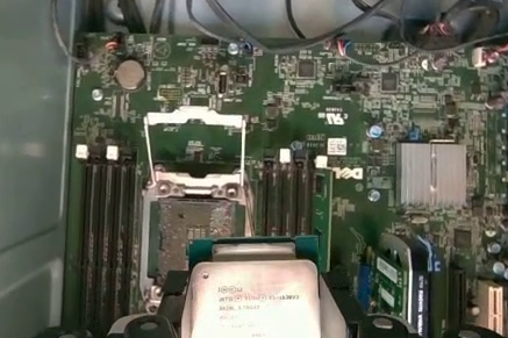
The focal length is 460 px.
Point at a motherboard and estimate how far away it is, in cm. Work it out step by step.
Position in the image: (367, 148)
Edges: (69, 181), (506, 196)
Size in pixels = sqrt((506 - 69)**2 + (196 - 181)**2) = 437 px
Real size ~ 30.2 cm
Depth = focal length * real size / size in pixels = 460 * 30.2 / 437 = 31.8 cm
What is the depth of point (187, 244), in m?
0.316
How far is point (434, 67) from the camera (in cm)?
32.2
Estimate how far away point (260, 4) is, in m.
0.340
